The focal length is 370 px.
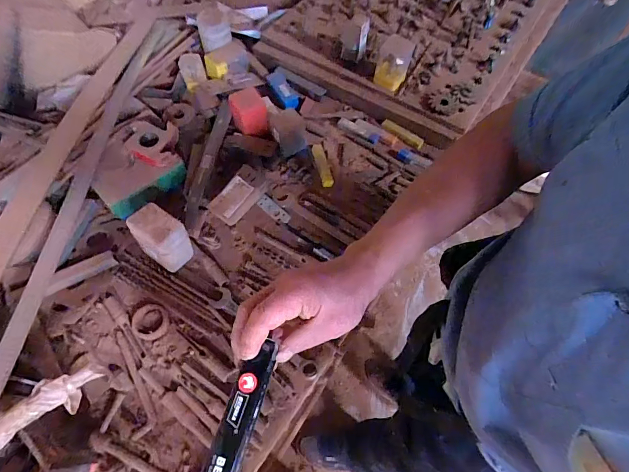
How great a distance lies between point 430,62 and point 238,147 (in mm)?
455

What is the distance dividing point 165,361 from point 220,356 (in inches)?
3.33

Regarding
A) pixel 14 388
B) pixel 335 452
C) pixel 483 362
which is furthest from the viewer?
pixel 335 452

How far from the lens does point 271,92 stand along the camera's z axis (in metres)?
0.81

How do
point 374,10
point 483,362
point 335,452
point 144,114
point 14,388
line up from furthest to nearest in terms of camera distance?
point 335,452 → point 374,10 → point 144,114 → point 14,388 → point 483,362

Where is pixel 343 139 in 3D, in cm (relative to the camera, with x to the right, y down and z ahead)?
(6.1, -20.2, 78.0)

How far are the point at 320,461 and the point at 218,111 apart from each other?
102.4cm

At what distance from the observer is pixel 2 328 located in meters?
0.57

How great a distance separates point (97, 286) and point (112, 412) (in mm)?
197

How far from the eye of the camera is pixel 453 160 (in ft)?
1.28

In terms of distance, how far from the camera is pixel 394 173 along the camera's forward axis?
2.417 feet

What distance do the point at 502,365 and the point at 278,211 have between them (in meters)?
0.46

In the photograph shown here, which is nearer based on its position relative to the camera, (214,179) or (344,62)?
(214,179)

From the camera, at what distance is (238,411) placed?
29.8 cm

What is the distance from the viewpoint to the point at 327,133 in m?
0.79

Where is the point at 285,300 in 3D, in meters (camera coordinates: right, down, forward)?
(-0.024, 0.054, 0.311)

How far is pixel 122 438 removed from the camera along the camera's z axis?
515 millimetres

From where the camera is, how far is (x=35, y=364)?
1.770 ft

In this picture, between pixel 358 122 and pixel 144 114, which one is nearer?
pixel 144 114

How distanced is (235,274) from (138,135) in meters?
0.31

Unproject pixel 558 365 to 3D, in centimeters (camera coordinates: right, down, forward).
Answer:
(17.3, 9.2, 26.4)

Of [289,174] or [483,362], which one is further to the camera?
[289,174]

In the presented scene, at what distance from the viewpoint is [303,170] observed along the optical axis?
0.74 meters
